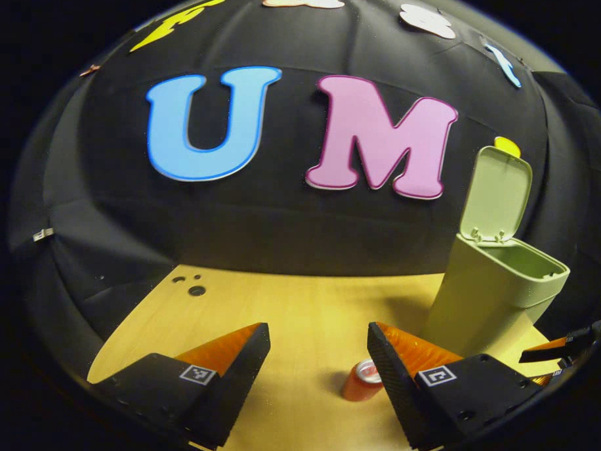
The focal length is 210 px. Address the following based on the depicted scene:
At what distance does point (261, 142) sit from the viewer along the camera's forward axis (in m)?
0.416

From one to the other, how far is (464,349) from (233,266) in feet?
1.953

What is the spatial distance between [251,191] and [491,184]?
50.0 centimetres

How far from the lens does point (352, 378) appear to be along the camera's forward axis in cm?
20.3

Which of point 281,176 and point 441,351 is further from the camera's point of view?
point 281,176

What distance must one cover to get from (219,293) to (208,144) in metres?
0.431

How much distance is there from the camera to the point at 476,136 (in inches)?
15.02

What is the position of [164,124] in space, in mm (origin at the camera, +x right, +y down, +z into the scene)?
(-334, -279, 373)

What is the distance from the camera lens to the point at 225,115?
1.259ft

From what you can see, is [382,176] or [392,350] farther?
[382,176]

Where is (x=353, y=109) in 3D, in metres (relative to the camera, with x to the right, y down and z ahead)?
(0.111, -0.289, 0.385)

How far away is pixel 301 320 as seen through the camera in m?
0.448

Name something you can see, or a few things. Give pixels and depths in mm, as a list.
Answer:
- red pop can (359, 382): 192 mm
- pale green desktop garbage bin (489, 299): 167 mm
- wooden tabletop (302, 299): 526 mm

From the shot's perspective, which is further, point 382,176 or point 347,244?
point 347,244

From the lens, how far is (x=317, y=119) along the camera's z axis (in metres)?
0.400

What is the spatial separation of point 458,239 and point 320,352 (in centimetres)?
35.0

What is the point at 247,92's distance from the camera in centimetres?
36.5

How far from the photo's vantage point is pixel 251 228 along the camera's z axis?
1.686 ft
